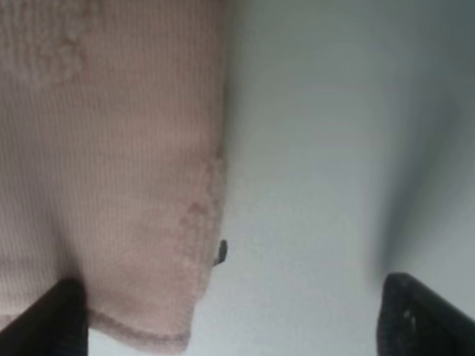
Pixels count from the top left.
On the wrist cam picture, the pink towel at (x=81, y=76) is away from where the fingers aim, vertically, by 2.2 inches up.
Compared with the fingertips, the pink towel sits off to the side by 1.1 inches to the left.
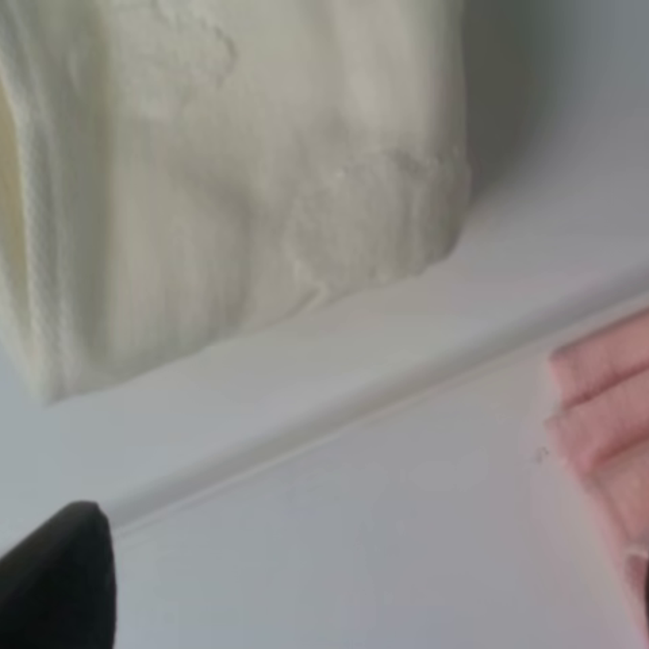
Compared with the fingertips, the pink towel at (x=642, y=341) sits off to the side by 3.1 inches to the right.
